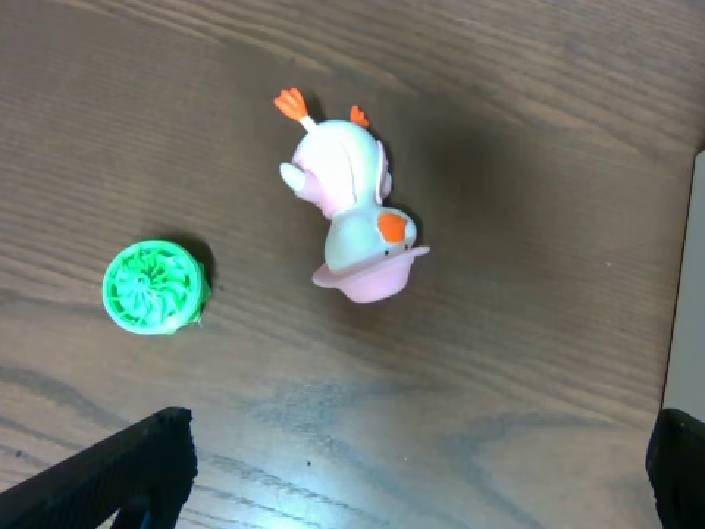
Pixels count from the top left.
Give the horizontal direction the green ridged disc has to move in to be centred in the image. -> right
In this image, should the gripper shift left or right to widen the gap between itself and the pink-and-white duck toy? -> right
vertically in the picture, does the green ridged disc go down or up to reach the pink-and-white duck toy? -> up
